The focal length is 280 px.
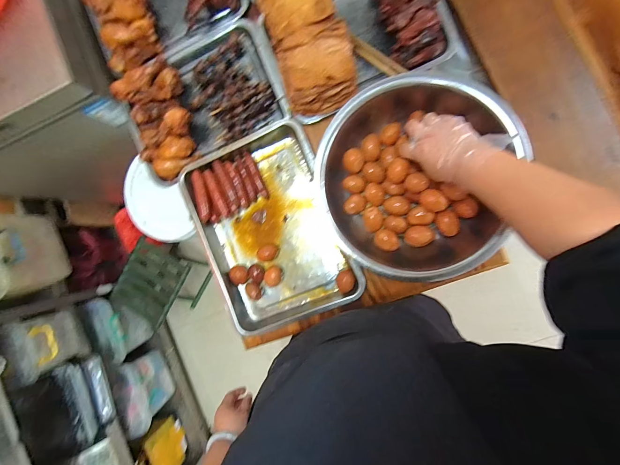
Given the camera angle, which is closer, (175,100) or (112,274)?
(175,100)

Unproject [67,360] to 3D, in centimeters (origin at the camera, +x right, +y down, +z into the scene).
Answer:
(-85.7, 45.1, 99.5)

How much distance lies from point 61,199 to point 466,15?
1.486 m

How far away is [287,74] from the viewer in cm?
53.9

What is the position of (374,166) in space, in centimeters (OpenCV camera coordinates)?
(12.7, -13.2, 55.7)

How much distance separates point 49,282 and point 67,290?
0.160 m

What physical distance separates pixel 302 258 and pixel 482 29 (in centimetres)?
84.1

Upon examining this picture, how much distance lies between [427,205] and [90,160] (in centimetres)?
122.4

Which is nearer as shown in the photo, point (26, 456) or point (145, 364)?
point (26, 456)

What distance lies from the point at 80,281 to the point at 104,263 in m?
0.110

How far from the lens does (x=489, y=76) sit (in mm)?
829

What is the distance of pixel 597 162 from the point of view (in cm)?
80.6

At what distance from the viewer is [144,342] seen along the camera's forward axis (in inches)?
49.84

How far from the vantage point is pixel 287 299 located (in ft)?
2.061

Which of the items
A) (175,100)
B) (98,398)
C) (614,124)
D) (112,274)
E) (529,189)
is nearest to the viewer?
(529,189)

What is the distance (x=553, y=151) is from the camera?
817 millimetres

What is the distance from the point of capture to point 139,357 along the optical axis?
1.231 metres

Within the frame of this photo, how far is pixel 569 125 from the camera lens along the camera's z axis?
791 mm

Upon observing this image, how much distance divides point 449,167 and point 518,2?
2.313 ft

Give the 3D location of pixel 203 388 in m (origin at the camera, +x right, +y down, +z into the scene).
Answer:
(-0.546, 0.800, 1.444)

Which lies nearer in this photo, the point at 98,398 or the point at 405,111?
the point at 405,111

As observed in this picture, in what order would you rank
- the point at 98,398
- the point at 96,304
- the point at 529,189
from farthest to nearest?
the point at 96,304 > the point at 98,398 > the point at 529,189

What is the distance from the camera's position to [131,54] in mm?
630
